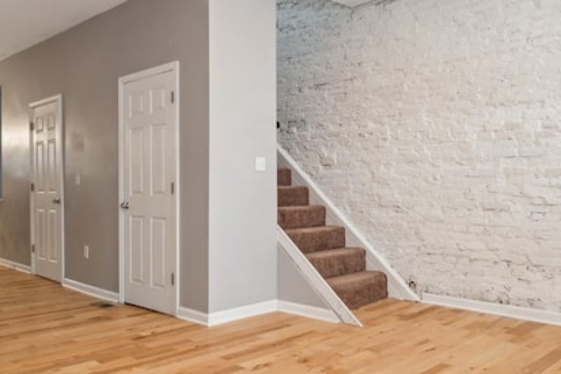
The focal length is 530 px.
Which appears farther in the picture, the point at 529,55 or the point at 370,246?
the point at 370,246

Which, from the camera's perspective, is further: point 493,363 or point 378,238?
point 378,238

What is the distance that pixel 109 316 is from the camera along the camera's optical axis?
4309mm

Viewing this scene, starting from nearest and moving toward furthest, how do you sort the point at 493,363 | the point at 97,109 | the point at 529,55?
the point at 493,363, the point at 529,55, the point at 97,109

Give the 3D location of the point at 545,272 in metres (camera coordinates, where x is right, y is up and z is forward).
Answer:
(1.98, -0.64, 4.25)

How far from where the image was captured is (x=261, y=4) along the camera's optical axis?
4467 millimetres

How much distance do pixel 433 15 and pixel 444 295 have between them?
245 cm

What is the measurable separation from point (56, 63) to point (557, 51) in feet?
16.2

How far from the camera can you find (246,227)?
4322mm

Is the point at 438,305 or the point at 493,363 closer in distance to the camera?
the point at 493,363

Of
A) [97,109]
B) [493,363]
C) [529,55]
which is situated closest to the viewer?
[493,363]

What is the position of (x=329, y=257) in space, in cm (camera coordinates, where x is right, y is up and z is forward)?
(42, -62, 480)

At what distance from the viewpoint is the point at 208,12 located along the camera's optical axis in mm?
4050

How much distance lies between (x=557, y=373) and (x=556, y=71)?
2.20 meters

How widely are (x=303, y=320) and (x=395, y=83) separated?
7.66 ft

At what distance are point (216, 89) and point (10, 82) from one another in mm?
4106

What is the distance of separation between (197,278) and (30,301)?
1874 millimetres

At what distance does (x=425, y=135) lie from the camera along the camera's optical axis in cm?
486

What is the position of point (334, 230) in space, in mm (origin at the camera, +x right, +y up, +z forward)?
(520, -422, 5286)

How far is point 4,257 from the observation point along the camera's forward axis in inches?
275

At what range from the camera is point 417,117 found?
4906 millimetres

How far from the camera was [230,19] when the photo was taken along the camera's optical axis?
4.20m

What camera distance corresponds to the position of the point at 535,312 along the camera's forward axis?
169 inches
